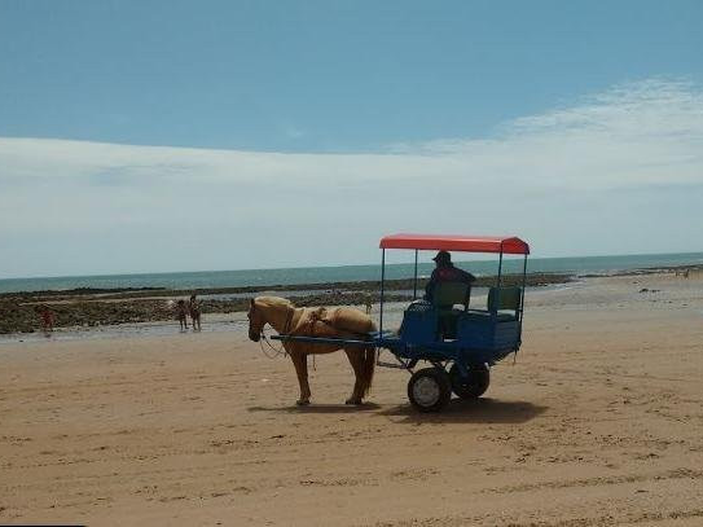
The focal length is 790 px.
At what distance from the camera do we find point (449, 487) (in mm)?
7303

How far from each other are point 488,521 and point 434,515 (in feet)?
1.49

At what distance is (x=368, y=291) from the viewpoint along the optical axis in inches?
2454

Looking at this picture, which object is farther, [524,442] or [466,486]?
[524,442]

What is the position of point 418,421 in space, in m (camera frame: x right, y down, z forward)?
(0.90, 2.10, 10.55)

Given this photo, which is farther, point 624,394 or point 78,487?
point 624,394

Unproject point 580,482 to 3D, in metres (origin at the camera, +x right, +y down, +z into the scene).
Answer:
(2.11, 2.01, 7.28)

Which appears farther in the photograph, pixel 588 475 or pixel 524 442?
pixel 524 442

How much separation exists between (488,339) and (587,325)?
15.5 metres

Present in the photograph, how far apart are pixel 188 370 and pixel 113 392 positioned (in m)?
3.15

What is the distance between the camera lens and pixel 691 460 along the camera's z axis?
310 inches

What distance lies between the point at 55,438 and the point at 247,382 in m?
5.16

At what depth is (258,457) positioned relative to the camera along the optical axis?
8762mm

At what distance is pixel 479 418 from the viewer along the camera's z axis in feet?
34.9

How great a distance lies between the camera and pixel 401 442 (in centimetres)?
934

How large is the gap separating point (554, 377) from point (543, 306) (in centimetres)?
2542

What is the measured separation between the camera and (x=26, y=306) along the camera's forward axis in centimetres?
5068

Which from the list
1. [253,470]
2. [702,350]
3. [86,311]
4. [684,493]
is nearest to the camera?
[684,493]

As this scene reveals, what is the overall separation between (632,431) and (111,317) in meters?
35.7

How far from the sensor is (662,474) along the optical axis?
7405 millimetres

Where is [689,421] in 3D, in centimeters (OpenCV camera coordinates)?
(413, 193, 966)

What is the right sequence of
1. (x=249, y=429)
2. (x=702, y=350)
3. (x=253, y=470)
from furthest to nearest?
1. (x=702, y=350)
2. (x=249, y=429)
3. (x=253, y=470)

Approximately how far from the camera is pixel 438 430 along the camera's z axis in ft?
32.6
